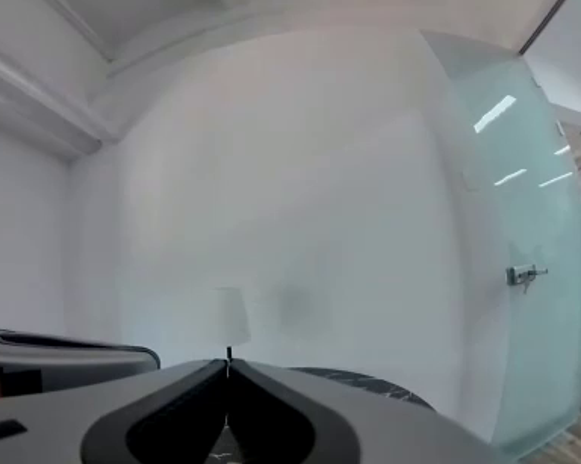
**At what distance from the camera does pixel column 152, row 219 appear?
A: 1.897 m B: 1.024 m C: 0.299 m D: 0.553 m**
B

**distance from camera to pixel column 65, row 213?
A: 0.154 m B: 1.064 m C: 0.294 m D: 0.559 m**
B

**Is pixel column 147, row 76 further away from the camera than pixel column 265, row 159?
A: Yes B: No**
A

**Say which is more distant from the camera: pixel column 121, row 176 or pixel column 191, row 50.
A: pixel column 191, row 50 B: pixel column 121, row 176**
A

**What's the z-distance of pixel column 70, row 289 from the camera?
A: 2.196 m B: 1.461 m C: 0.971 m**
C

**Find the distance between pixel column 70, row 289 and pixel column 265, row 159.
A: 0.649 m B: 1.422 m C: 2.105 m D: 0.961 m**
B

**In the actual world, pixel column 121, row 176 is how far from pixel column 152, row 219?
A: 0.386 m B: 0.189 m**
A

